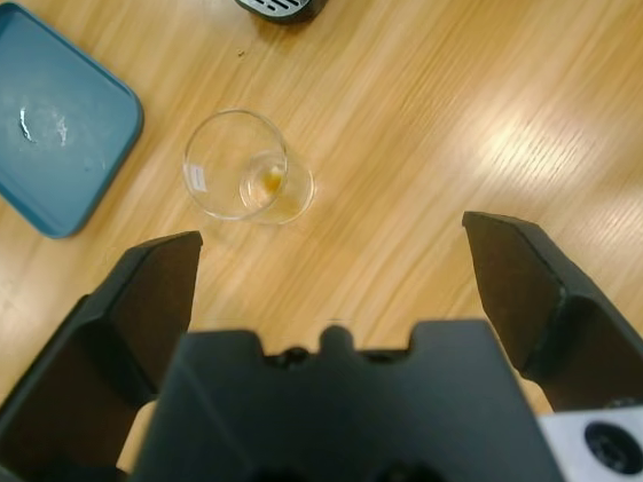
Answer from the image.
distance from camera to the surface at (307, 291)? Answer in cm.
29.7cm.

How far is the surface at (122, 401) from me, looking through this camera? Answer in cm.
About 8.0cm from the camera.

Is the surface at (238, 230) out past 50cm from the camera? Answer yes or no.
no

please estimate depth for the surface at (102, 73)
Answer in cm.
About 33.7cm.

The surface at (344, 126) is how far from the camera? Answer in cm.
29.0cm from the camera.

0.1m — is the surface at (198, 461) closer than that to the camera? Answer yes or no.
yes

